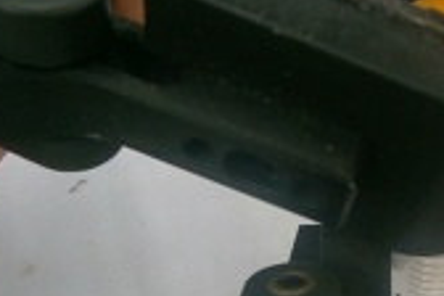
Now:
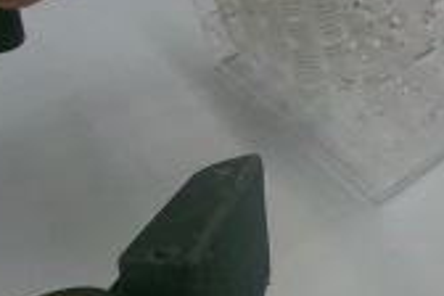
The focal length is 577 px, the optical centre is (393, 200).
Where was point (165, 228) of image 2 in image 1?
on the gripper
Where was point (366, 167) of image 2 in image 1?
out of view
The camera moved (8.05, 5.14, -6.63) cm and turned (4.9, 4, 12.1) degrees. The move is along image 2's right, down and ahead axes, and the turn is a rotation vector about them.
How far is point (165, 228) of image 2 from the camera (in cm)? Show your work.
In image 1: it moves with the camera, so can't triangulate
Depth by eye ≈ 7.9 cm
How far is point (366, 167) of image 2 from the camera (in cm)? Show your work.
In image 1: out of view, so can't triangulate
Depth by eye ≈ 28.1 cm
